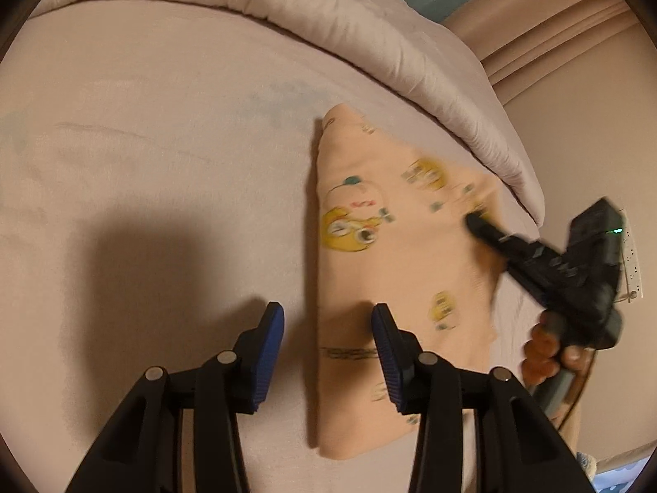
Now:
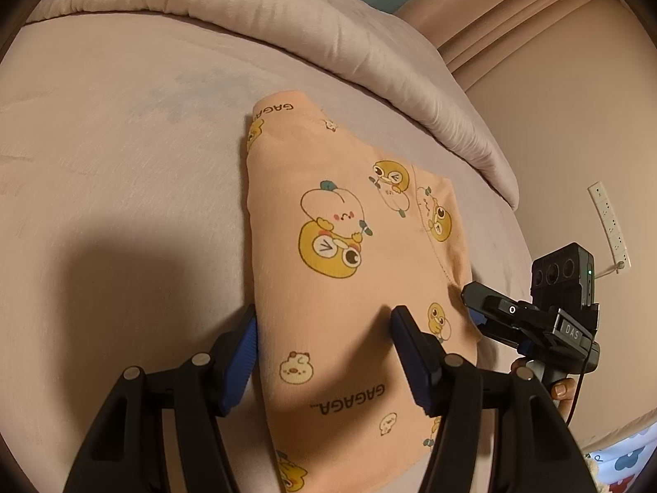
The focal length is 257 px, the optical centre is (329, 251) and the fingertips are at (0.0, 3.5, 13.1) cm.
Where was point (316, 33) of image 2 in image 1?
[381, 55]
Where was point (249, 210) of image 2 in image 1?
[318, 199]
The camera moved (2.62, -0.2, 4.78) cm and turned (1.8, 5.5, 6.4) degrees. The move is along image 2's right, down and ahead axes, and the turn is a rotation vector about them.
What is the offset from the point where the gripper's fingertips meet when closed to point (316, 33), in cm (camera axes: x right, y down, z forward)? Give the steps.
In image 1: (381, 55)
Lens distortion: too large to triangulate
Depth by eye ≈ 18.6 cm
Right of the camera ≈ -1.3 cm
Down from the camera ≈ -21.7 cm
Offset = (right, down, depth) - fingertips = (-1.3, -21.7, 18.6) - (0.0, 3.5, 13.1) = (-1.3, -25.2, 5.5) cm
Would the fingertips close on that exact spot? no
